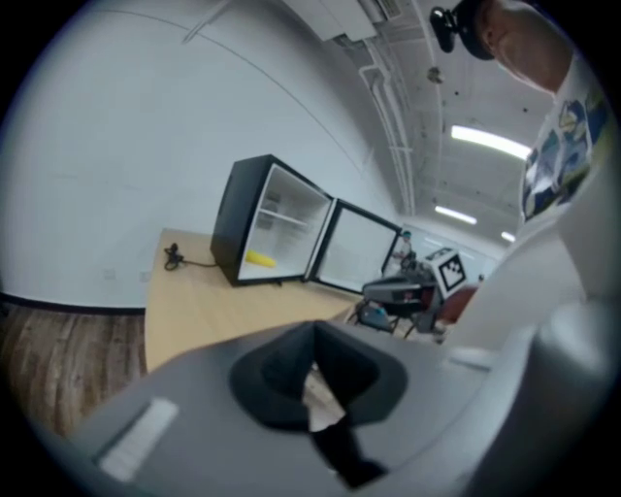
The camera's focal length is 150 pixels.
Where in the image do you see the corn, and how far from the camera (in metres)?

(259,258), 0.65 metres

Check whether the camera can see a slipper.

no

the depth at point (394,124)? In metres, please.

about 1.59 metres

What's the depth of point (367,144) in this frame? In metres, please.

about 2.06 metres

